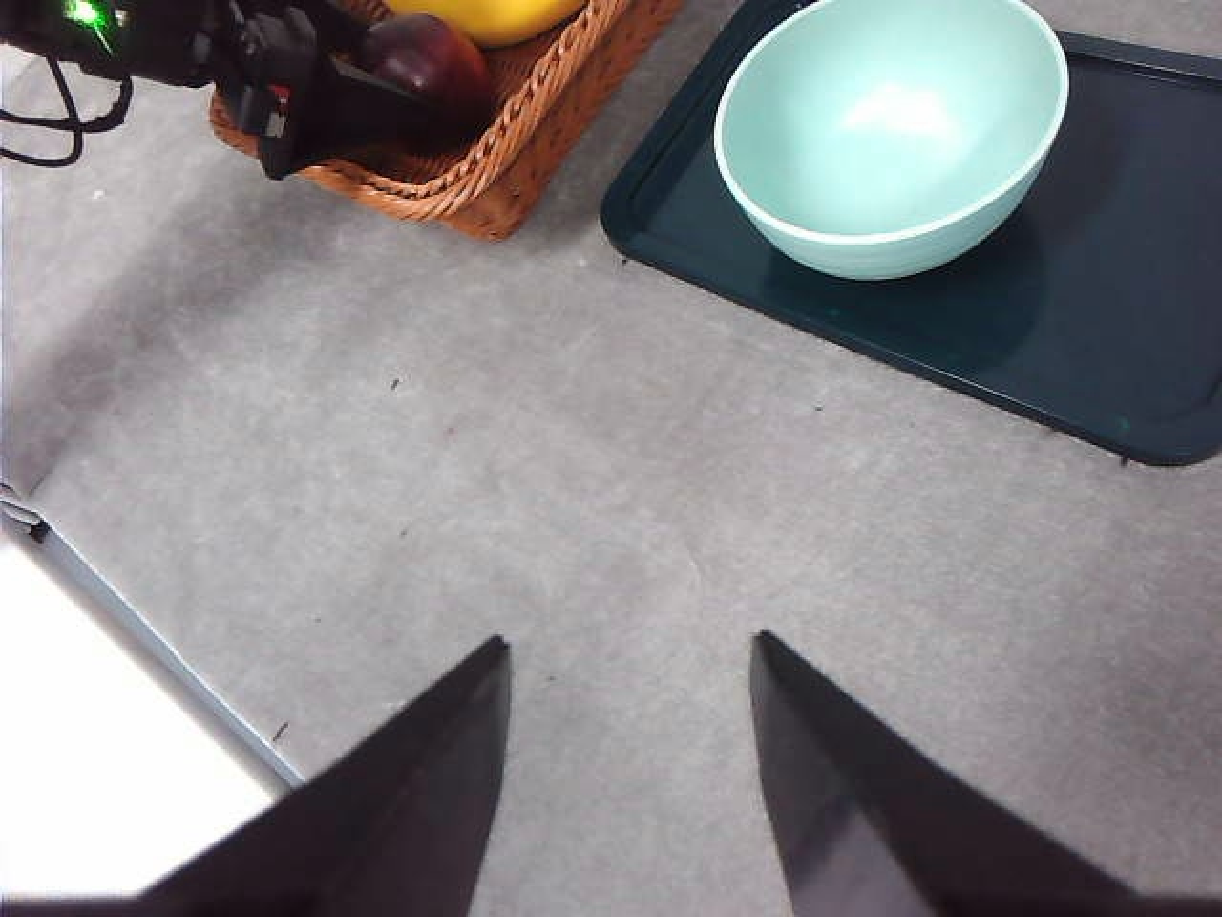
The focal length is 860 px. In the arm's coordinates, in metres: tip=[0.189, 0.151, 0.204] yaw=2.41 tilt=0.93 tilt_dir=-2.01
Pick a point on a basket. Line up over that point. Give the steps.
Basket: pixel (554, 81)
Spot straight below the gripper: (832, 813)
Gap right in the image: about -0.073 m
Gap up in the image: about 0.280 m
Image right, in the arm's axes = (cos(yaw), sin(yaw)) = (cos(2.41), sin(2.41)) = (-0.744, 0.668)
Image up, in the arm's axes = (-sin(yaw), cos(yaw)) = (-0.668, -0.744)
Move = gap right * image right + gap up * image up = -0.073 * (-0.744, 0.668) + 0.280 * (-0.668, -0.744) = (-0.133, -0.257) m
Target = tip + move = (0.189, 0.151) + (-0.133, -0.257) = (0.056, -0.106) m
Distance to move = sqrt((-0.133)^2 + (-0.257)^2) = 0.289 m
Lined up before the move (within 0.02 m)? 0.289 >= 0.02, so no
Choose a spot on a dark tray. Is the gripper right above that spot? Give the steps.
Dark tray: pixel (1079, 319)
Spot straight below the gripper: (832, 813)
Gap right in the image: about 0.106 m
Gap up in the image: about 0.159 m
Image right, in the arm's axes = (cos(yaw), sin(yaw)) = (cos(2.41), sin(2.41)) = (-0.744, 0.668)
Image up, in the arm's axes = (-sin(yaw), cos(yaw)) = (-0.668, -0.744)
Move = gap right * image right + gap up * image up = 0.106 * (-0.744, 0.668) + 0.159 * (-0.668, -0.744) = (-0.185, -0.047) m
Target = tip + move = (0.189, 0.151) + (-0.185, -0.047) = (0.004, 0.104) m
Distance to move = sqrt((-0.185)^2 + (-0.047)^2) = 0.191 m
Lined up (within 0.02 m)? 0.191 >= 0.02, so no
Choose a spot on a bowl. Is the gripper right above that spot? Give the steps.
Bowl: pixel (884, 132)
Spot straight below the gripper: (832, 813)
Gap right in the image: about 0.053 m
Gap up in the image: about 0.260 m
Image right, in the arm's axes = (cos(yaw), sin(yaw)) = (cos(2.41), sin(2.41)) = (-0.744, 0.668)
Image up, in the arm's axes = (-sin(yaw), cos(yaw)) = (-0.668, -0.744)
Move = gap right * image right + gap up * image up = 0.053 * (-0.744, 0.668) + 0.260 * (-0.668, -0.744) = (-0.213, -0.158) m
Target = tip + move = (0.189, 0.151) + (-0.213, -0.158) = (-0.024, -0.007) m
Distance to move = sqrt((-0.213)^2 + (-0.158)^2) = 0.265 m
Lined up (within 0.02 m)? 0.265 >= 0.02, so no
